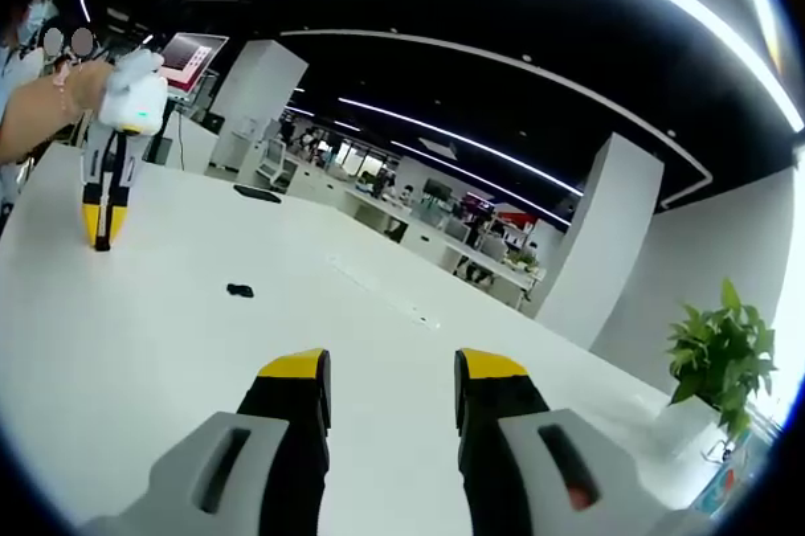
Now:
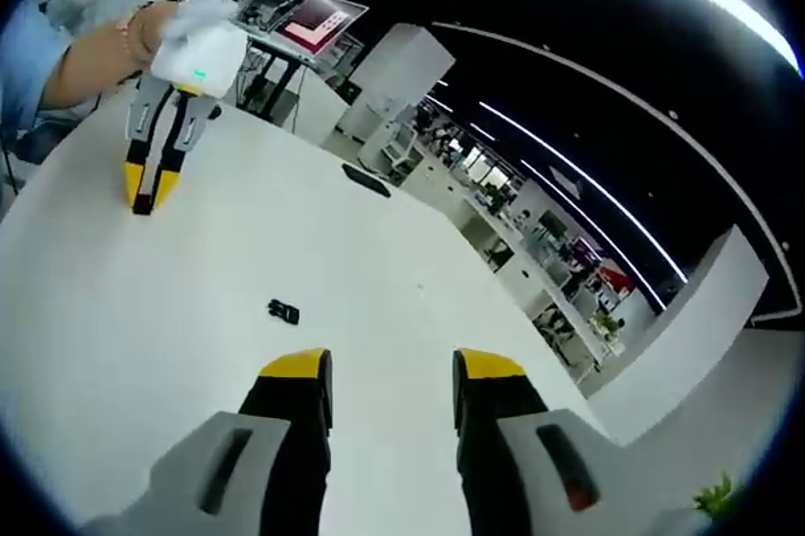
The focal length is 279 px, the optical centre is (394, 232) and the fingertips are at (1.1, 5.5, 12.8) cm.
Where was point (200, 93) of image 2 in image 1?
[143, 130]
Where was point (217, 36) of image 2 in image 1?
[150, 82]
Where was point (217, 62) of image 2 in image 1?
[153, 103]
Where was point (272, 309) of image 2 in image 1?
[230, 290]
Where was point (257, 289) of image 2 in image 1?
[214, 281]
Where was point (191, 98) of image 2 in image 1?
[130, 139]
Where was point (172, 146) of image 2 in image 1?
[118, 184]
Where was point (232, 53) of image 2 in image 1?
[160, 95]
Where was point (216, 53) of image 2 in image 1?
[151, 96]
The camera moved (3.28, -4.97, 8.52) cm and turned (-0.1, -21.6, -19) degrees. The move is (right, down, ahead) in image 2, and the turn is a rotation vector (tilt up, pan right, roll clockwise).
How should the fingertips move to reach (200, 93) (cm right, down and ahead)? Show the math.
Same point in image 1: (143, 130)
Lens distortion: too large to triangulate
Depth ~ 15.5 cm
Right of the camera ~ -14.8 cm
Down from the camera ~ -10.6 cm
From the fingertips = (right, down, depth) - fingertips = (-14.8, -10.6, 15.5) - (1.1, 5.5, 12.8) = (-15.9, -16.1, 2.7) cm
Between the fingers? no
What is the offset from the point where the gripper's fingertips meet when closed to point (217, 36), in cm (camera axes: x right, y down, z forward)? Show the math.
Same point in image 1: (150, 82)
Lens distortion: too large to triangulate
Depth ~ 13.7 cm
Right of the camera ~ -13.2 cm
Down from the camera ~ -14.6 cm
From the fingertips = (right, down, depth) - fingertips = (-13.2, -14.6, 13.7) - (1.1, 5.5, 12.8) = (-14.3, -20.1, 0.9) cm
Between the fingers? no
